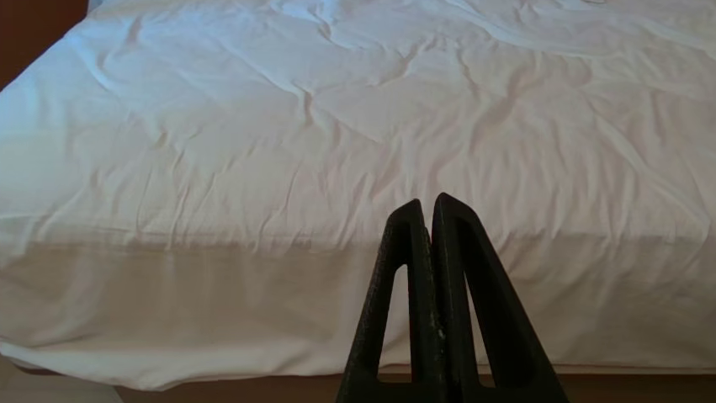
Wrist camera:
how far between the surface at <292, 51> and the surface at <689, 346>
[A] 77.0 cm
[B] 107.9 cm
Answer: [A] 77.0 cm
What's the range from the camera to the surface at <401, 67>?
[A] 191.8 cm
[B] 91.3 cm
[C] 403.2 cm
[D] 43.4 cm
Answer: [B] 91.3 cm
What's the distance to the surface at <455, 112> from the camera position?
[A] 364.9 cm
[B] 170.1 cm
[C] 782.7 cm
[D] 79.3 cm
Answer: [D] 79.3 cm
From where this photo was taken, how far away is the surface at <689, 346>?
[A] 148.7 cm
[B] 319.3 cm
[C] 69.3 cm
Answer: [C] 69.3 cm
What's the range from the camera to the surface at <690, 102>?
[A] 40.1 cm
[B] 301.7 cm
[C] 78.6 cm
[D] 154.0 cm
Answer: [C] 78.6 cm
In this picture, how far from the camera is the surface at <240, 211>?
[A] 14.1 cm
[B] 40.0 cm
[C] 23.8 cm
[D] 67.4 cm
Answer: [D] 67.4 cm
Less than 200 cm from the camera: is that where the surface at <292, 51> is?
[A] No
[B] Yes
Answer: [B] Yes
